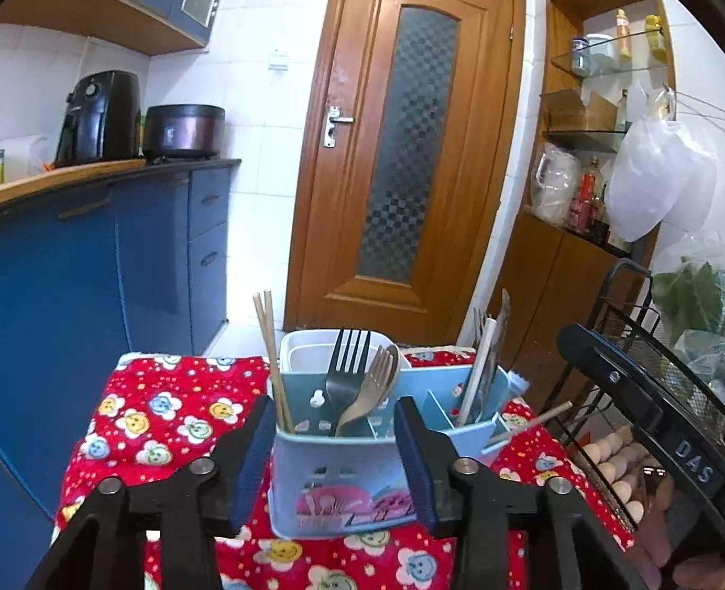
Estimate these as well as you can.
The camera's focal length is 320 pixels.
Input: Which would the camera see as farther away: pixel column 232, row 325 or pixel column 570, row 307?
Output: pixel column 232, row 325
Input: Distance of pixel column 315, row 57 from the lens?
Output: 106.2 centimeters
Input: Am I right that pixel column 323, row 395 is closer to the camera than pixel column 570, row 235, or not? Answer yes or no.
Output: yes
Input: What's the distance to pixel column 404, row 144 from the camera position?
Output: 123.8 centimeters
